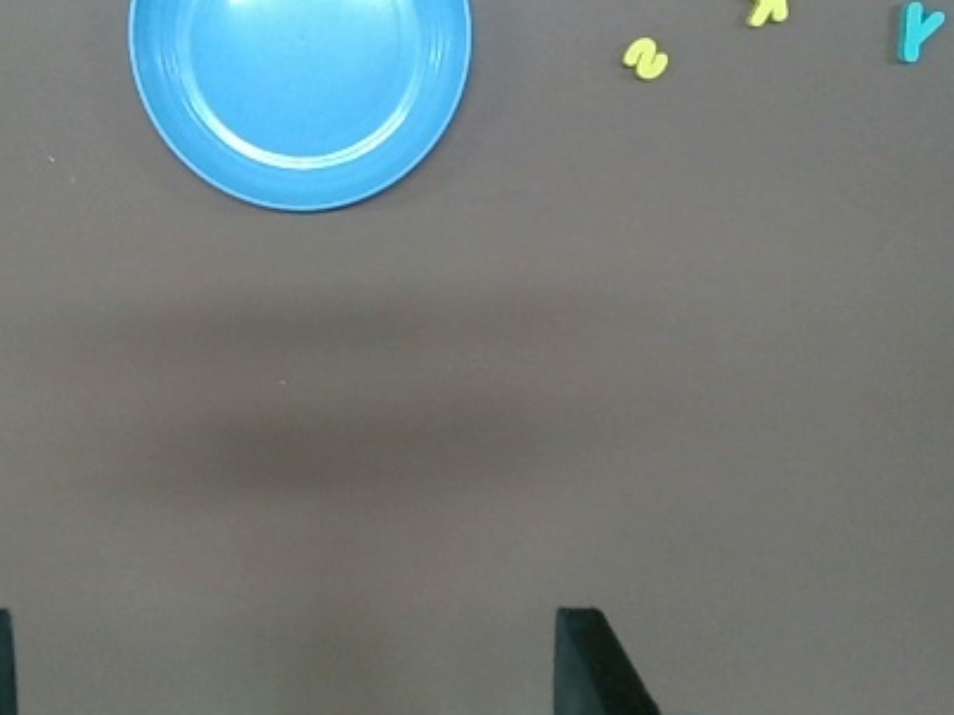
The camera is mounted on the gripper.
> How far ahead of your fingertips is the blue plate at column 299, row 17, counting only the way the gripper faces?
[A] 15.5 in
[B] 72.5 in
[C] 33.6 in
[A] 15.5 in
